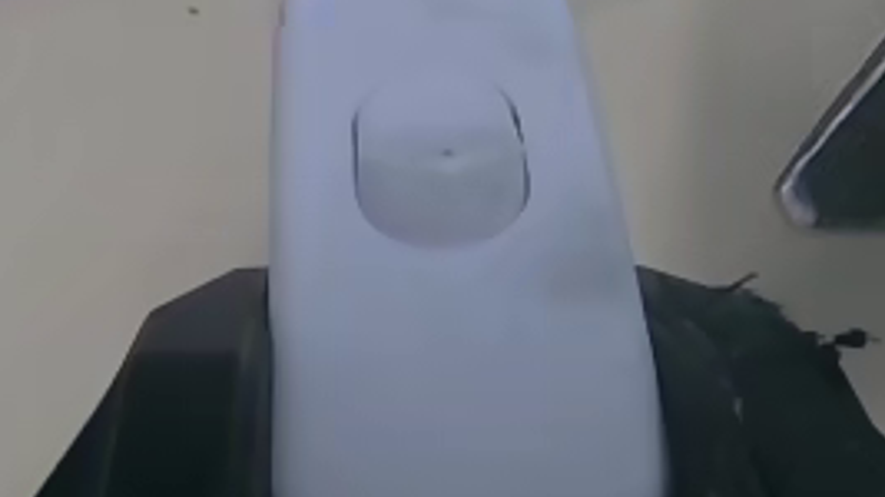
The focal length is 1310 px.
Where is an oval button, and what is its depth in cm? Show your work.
Location: (442, 164)
Edge pixels: (356, 165), (525, 165)
Apparent size = 525 − 356 = 169 px
Real size ≈ 1.1 cm
Distance from the camera = focal length × real size ÷ apparent size = 1310 × 1.1 ÷ 169 = 8.5 cm
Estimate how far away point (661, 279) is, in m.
0.087
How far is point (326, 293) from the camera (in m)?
0.082
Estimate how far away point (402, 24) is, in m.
0.098
